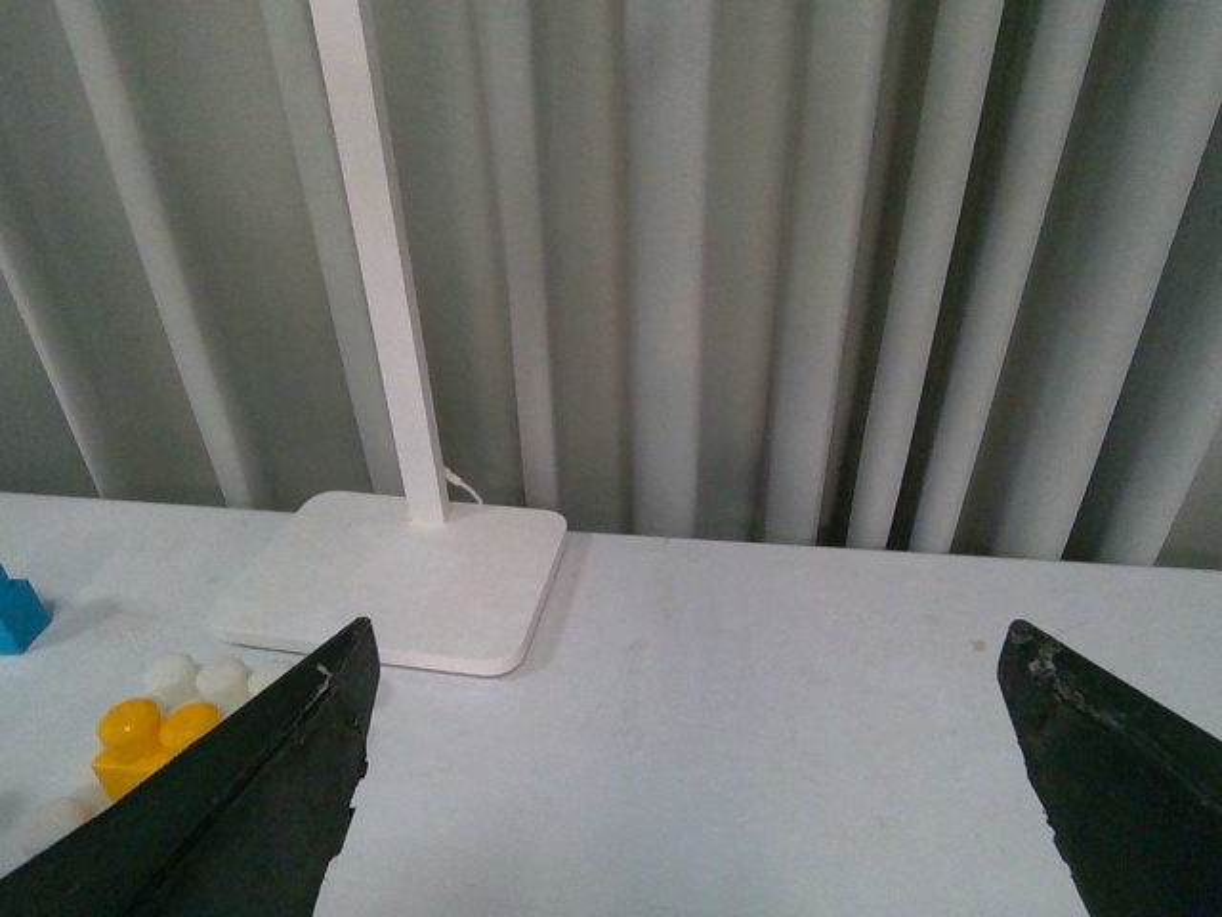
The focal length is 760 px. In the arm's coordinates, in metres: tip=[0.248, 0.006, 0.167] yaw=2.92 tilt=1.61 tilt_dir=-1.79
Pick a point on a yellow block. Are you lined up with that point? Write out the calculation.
Yellow block: at (151, 736)
Where the gripper would land if it went straight down: below the picture
Error right in the picture ≈ -0.263 m
Error up in the picture ≈ 0.211 m
Picture right, in the arm's axes = (cos(yaw), sin(yaw)) = (cos(2.92), sin(2.92)) = (-0.976, 0.220)
Picture up, in the arm's axes = (-sin(yaw), cos(yaw)) = (-0.220, -0.976)
Move = error right × picture right + error up × picture up = -0.263 × (-0.976, 0.220) + 0.211 × (-0.220, -0.976) = (0.210, -0.264) m
New position = tip + move = (0.248, 0.006) + (0.210, -0.264) = (0.458, -0.258) m
Distance to move = √(0.210² + (-0.264)²) = 0.337 m
Lined up (within 0.02 m)? 0.337 ≥ 0.02, so no
